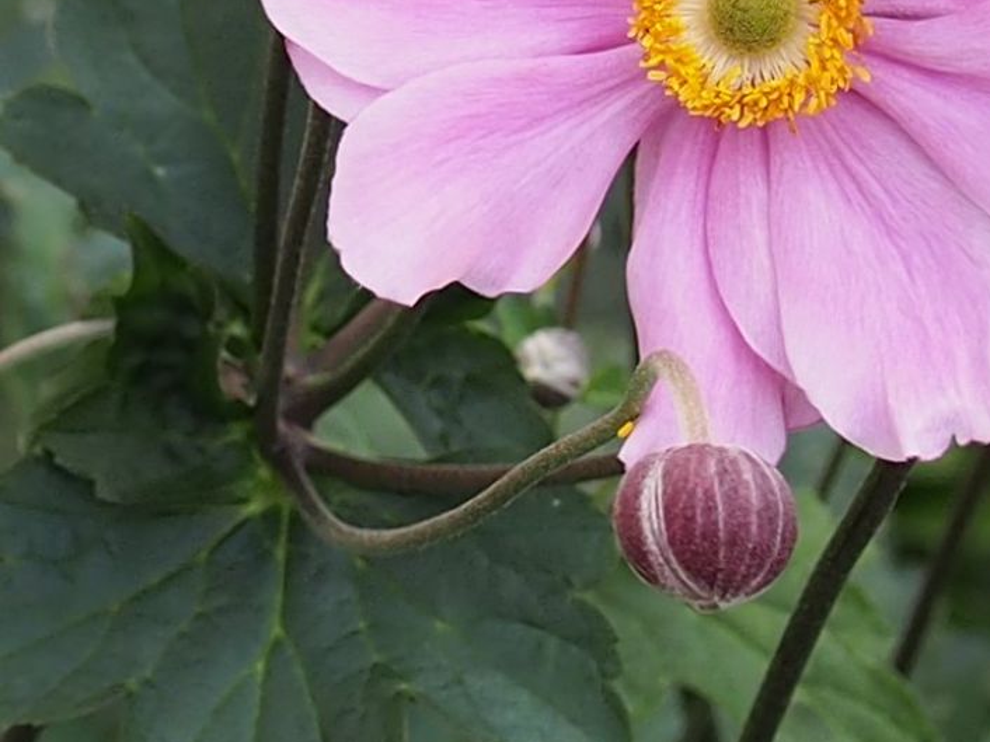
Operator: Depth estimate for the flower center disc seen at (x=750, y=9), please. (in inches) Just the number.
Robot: 10.5
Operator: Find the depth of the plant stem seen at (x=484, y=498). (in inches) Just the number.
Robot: 9.7
